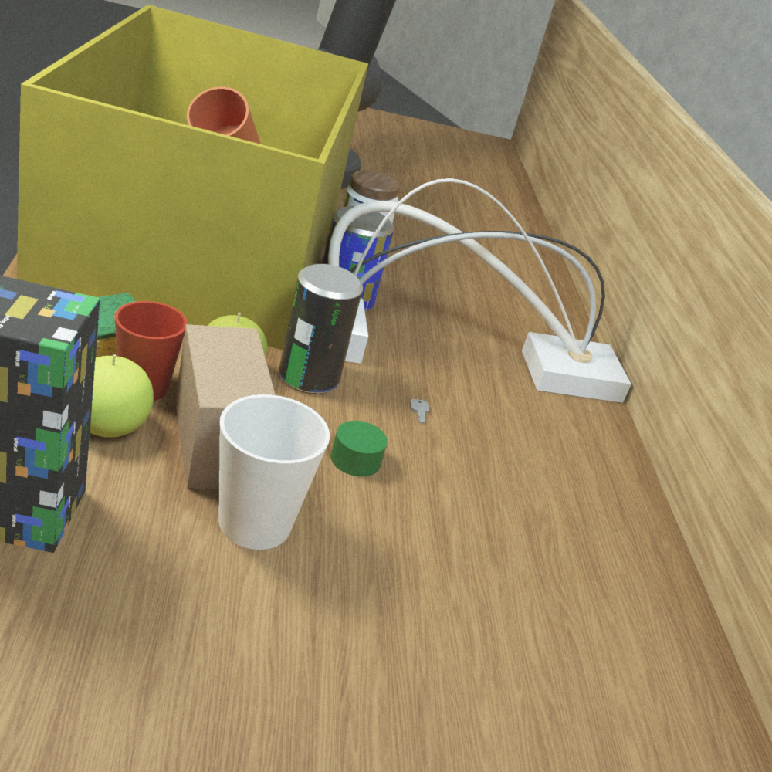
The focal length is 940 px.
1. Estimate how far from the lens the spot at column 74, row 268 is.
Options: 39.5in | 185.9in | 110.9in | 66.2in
39.5in
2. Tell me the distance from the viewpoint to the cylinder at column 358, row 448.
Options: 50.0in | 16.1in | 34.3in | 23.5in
34.3in
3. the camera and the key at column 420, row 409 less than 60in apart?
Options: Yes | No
Yes
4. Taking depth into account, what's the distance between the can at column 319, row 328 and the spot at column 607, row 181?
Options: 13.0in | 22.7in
22.7in
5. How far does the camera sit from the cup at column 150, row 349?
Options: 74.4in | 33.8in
33.8in
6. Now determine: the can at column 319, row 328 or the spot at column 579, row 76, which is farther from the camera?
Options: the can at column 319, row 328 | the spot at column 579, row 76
the spot at column 579, row 76
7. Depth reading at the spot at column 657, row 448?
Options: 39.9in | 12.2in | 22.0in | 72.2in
39.9in
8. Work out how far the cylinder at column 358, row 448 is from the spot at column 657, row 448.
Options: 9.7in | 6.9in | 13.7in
13.7in
